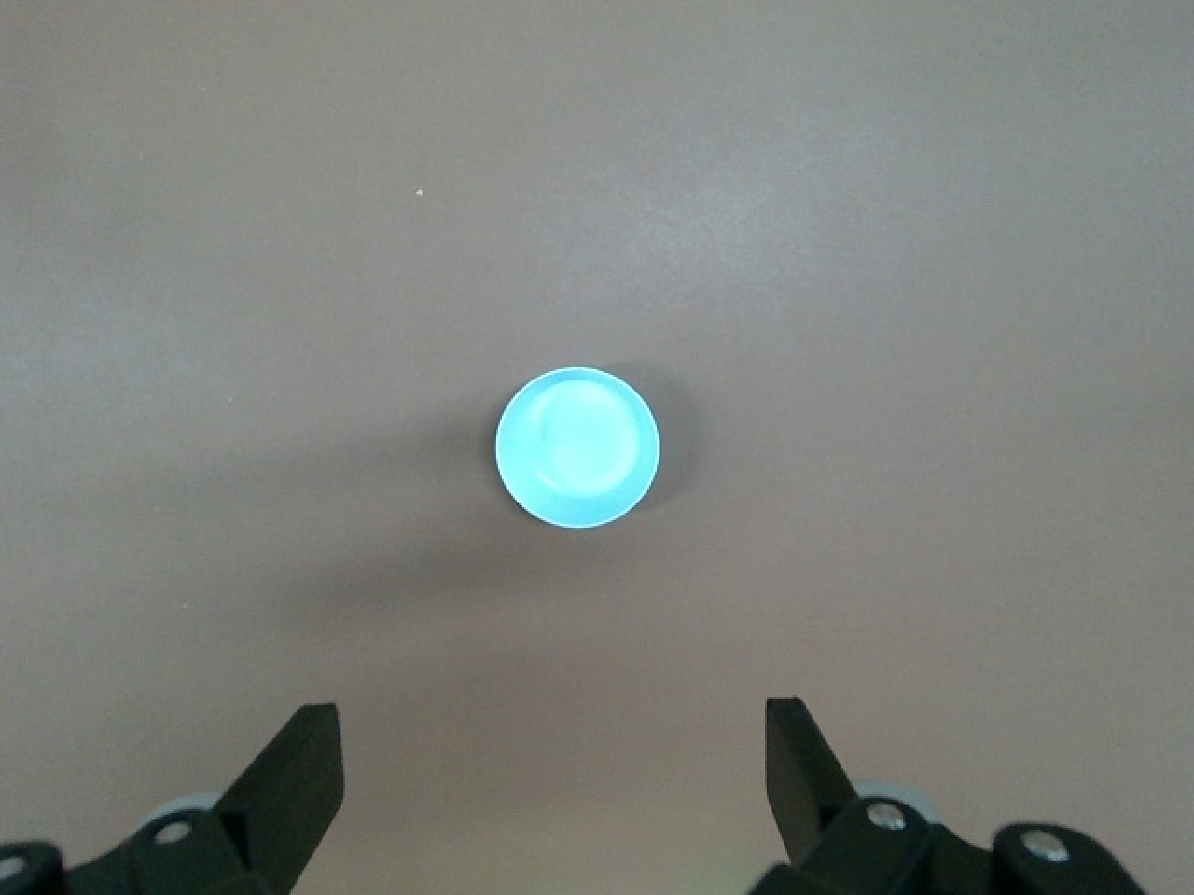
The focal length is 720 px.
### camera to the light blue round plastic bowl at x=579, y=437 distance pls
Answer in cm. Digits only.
57.5

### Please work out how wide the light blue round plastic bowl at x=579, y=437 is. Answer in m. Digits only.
0.126

